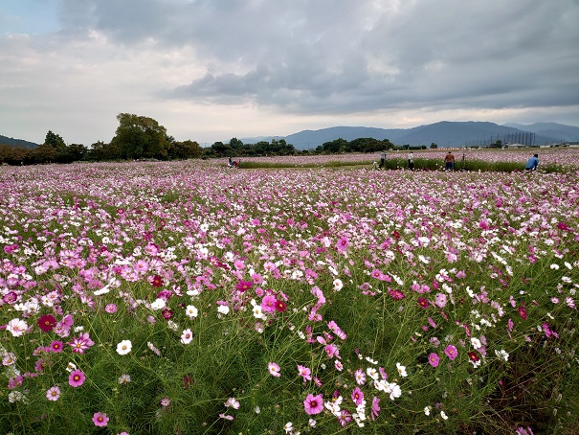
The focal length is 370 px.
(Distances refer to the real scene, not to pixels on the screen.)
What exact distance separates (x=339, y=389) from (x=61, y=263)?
257cm

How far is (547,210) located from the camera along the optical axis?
7094mm

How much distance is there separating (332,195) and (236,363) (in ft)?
27.2

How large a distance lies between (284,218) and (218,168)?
21.4 metres

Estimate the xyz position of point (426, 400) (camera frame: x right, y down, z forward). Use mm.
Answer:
(1023, 1363, 2758)

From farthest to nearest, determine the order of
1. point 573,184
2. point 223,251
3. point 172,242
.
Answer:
point 573,184 > point 172,242 > point 223,251

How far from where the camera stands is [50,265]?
314 cm

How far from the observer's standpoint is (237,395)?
7.06 feet

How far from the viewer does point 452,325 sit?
3371 mm

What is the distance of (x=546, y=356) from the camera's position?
141 inches

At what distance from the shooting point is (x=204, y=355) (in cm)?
222

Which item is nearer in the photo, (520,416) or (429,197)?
(520,416)

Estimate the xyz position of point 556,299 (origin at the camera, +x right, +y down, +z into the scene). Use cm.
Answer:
(252, 77, 348)

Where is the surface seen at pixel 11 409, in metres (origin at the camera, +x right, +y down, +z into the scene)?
(-1.54, 1.07, 2.05)

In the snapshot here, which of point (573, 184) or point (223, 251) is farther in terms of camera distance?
point (573, 184)

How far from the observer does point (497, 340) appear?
3518 millimetres

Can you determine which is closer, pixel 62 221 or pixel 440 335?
pixel 440 335

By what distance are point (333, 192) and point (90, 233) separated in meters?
6.70

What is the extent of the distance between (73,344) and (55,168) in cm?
3551

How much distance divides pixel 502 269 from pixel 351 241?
1.72m

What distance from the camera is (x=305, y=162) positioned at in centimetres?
3538

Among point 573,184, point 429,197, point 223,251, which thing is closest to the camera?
point 223,251

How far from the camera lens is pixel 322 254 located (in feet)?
13.6
